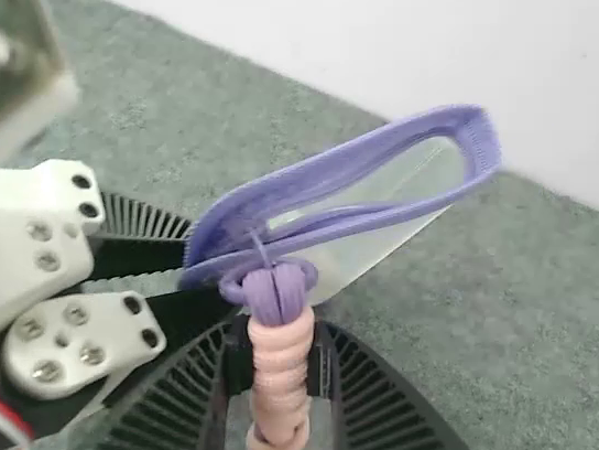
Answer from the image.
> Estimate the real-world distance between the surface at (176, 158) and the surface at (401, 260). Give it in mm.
about 206 mm
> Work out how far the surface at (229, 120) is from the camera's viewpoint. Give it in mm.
about 458 mm
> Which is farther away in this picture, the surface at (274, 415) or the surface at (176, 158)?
the surface at (176, 158)
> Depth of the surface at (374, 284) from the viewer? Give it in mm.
about 384 mm
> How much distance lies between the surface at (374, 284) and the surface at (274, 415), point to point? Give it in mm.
about 265 mm
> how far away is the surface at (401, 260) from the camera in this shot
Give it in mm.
about 401 mm
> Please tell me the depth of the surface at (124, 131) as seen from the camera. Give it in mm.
about 429 mm
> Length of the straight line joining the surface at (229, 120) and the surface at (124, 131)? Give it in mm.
about 90 mm
